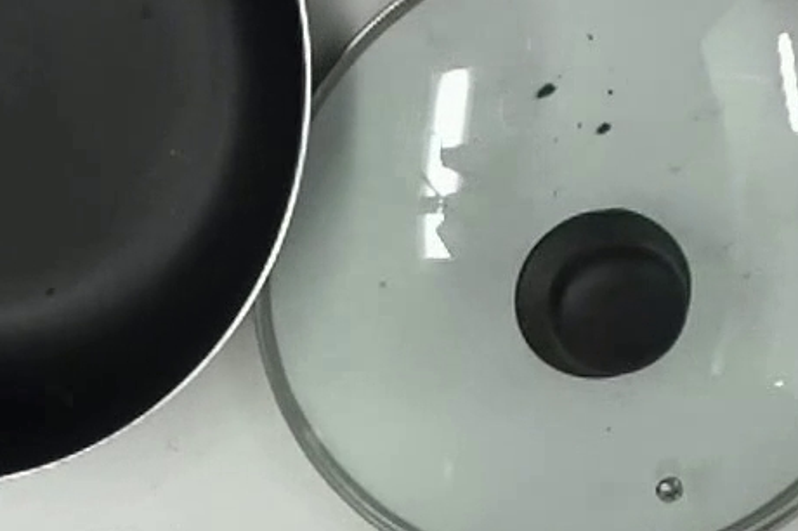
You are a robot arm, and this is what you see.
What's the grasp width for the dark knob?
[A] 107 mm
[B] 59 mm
[B]
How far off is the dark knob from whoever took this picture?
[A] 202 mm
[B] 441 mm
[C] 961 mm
[B]
